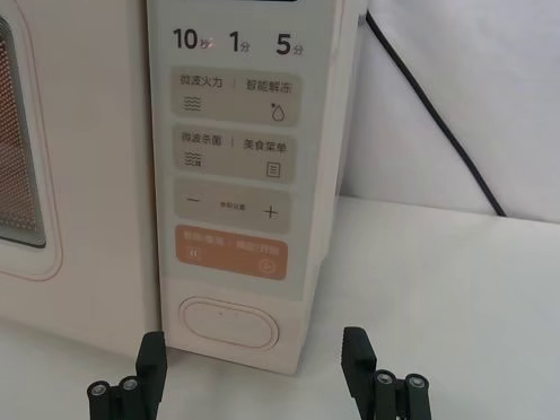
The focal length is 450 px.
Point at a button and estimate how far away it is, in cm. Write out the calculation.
Position in the image: (212, 320)
Edges: (180, 313), (278, 333)
Apparent size = √((278 - 180)² + (333 - 313)²) = 100 px
True size ≈ 5.7 cm
Distance from the camera = focal length × true size / apparent size = 450 × 5.7 / 100 = 25.6 cm
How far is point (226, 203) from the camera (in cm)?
21.5
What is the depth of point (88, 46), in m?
0.204
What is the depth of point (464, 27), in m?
0.404
